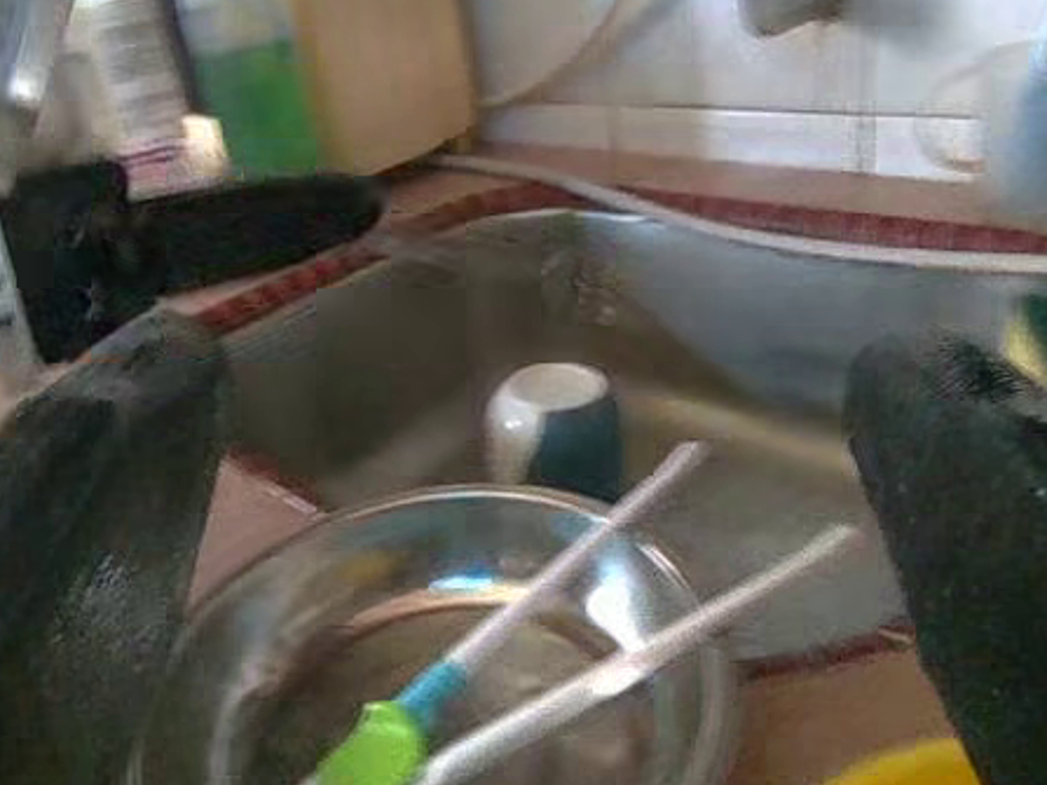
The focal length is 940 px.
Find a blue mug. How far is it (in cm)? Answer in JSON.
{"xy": [551, 418], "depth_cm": 50.7}
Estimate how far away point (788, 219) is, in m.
0.533
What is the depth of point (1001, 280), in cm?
43.6
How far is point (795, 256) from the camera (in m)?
0.516
